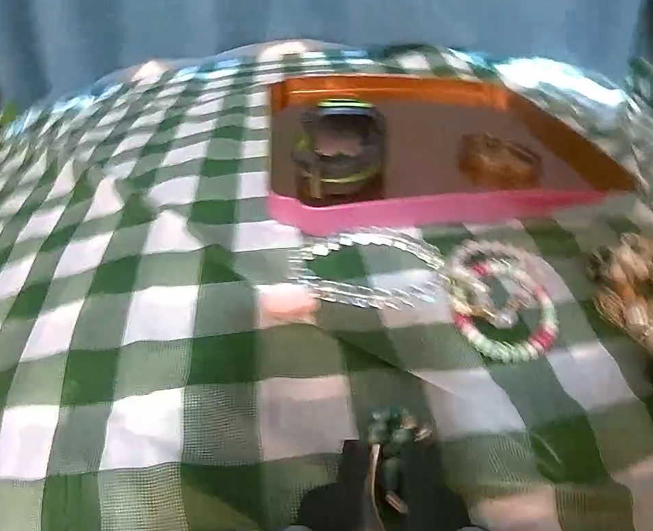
(1) From the camera, how far is point 239,488?
Solution: 11.4 cm
(2) In terms of distance to the camera, which is greater: point 575,117 or point 628,450?
Solution: point 575,117
(3) Which lies at the greater depth: point 421,119 or point 323,143?
Solution: point 421,119
(4) What depth would a depth sensor at the camera report for point 601,431?
Solution: 11.9 cm
(5) Estimate the real-world distance between point 421,119 and point 575,117.
Solution: 19.4 cm
(6) I want to know how far point 589,299 is from the camera.
Solution: 17.0 cm
